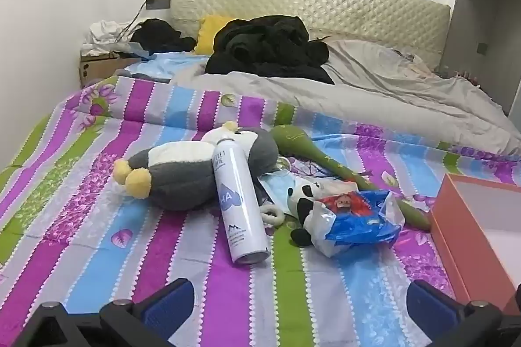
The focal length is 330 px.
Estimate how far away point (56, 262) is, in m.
0.43
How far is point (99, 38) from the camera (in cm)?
147.1
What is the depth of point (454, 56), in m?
2.08
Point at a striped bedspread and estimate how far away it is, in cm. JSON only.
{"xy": [54, 230], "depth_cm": 48.7}
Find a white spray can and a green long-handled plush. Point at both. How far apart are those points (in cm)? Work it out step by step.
White spray can: pixel (244, 226), depth: about 50.0 cm
Green long-handled plush: pixel (293, 141), depth: about 80.0 cm
Offset in the image plane: about 20.3 cm
Depth offset = 80.0 - 50.0 = 30.0 cm
Total distance = sqrt(offset in the image plane^2 + depth offset^2) = sqrt(20.3^2 + 30.0^2) = 36.2 cm
